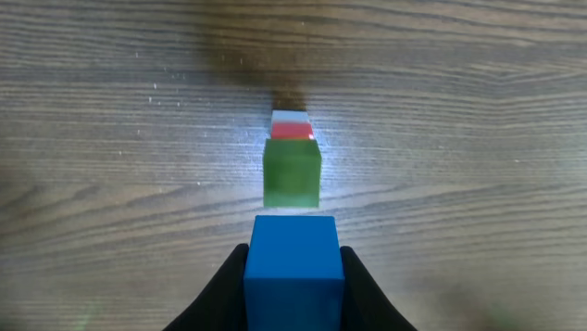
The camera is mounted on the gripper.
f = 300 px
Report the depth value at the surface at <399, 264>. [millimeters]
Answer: Approximately 285 mm.
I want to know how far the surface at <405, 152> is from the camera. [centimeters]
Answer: Looks like 24.3 cm.
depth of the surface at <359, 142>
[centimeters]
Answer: Roughly 23.8 cm from the viewpoint.
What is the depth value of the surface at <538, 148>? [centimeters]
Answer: Approximately 24.4 cm.
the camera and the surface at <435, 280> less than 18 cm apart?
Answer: No
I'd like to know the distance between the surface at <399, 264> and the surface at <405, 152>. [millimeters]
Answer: Straight line: 113 mm.
